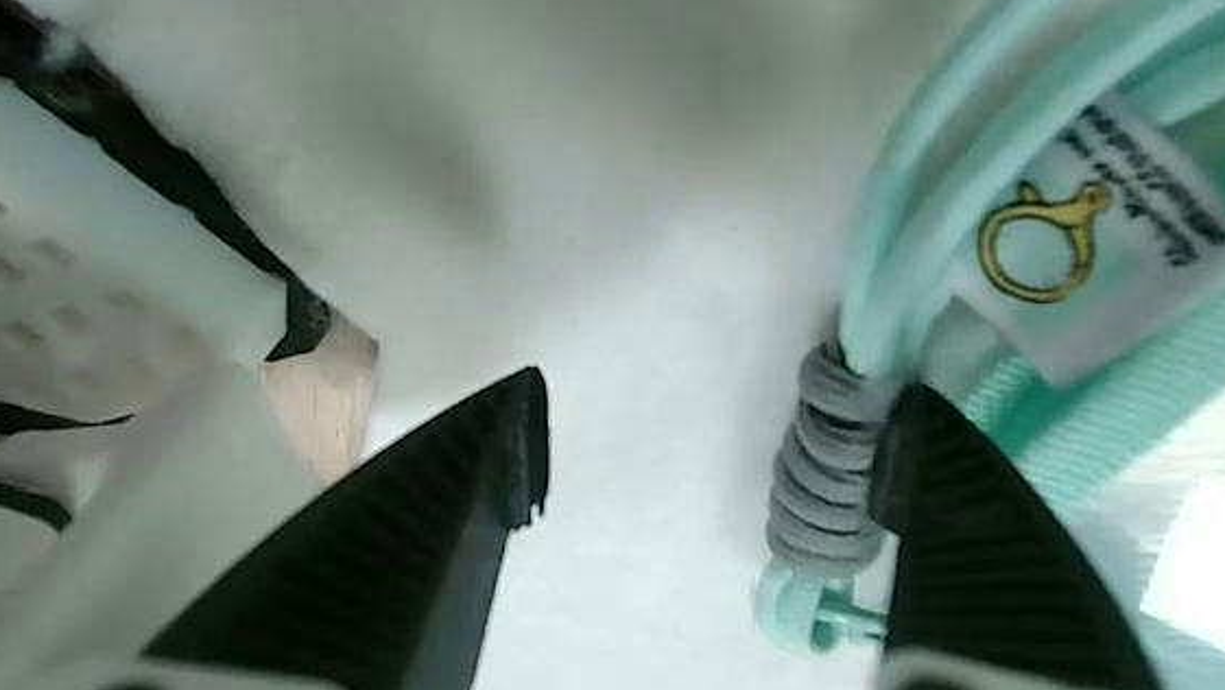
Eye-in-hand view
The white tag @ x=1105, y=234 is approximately 0.031 m in width.
